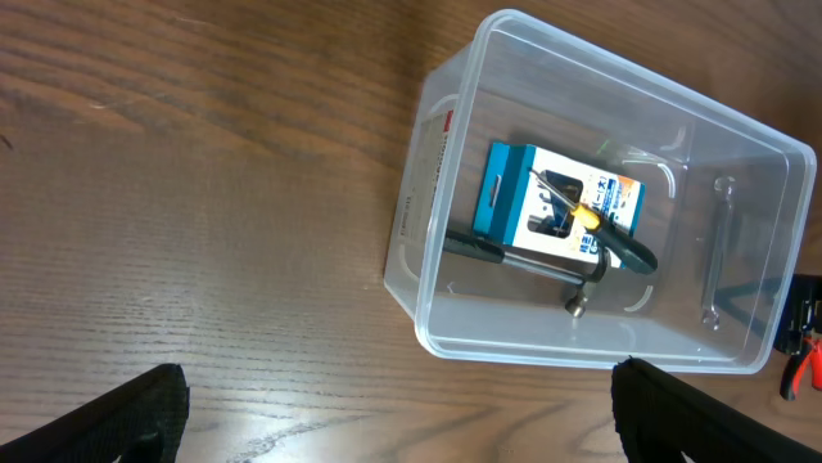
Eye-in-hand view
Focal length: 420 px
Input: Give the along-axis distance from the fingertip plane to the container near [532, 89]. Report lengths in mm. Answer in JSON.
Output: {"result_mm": 262}
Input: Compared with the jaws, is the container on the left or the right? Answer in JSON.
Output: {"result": "right"}
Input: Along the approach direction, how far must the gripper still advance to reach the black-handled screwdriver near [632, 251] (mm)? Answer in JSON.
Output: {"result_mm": 226}
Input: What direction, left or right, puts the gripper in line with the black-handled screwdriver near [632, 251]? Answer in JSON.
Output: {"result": "right"}
